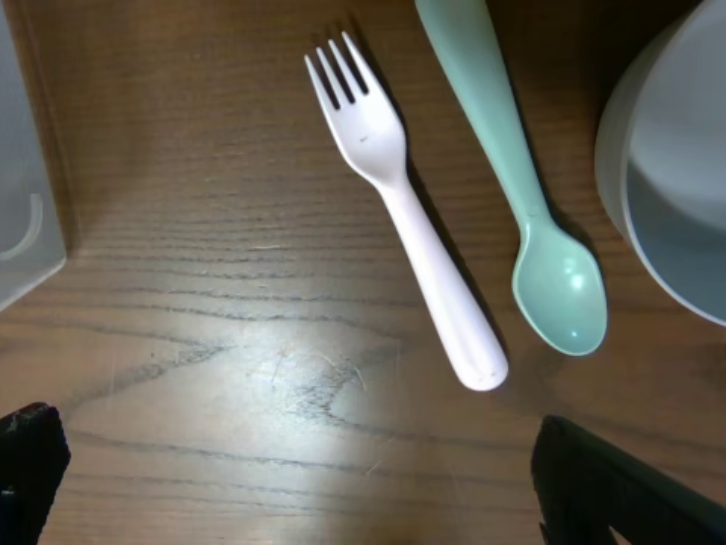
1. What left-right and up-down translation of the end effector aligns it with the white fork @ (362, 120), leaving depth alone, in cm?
Right: 2.6 cm, up: 4.5 cm.
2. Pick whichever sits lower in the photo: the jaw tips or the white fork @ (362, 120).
The jaw tips.
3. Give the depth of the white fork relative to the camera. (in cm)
19.0 cm.
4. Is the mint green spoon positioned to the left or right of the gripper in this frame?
Right.
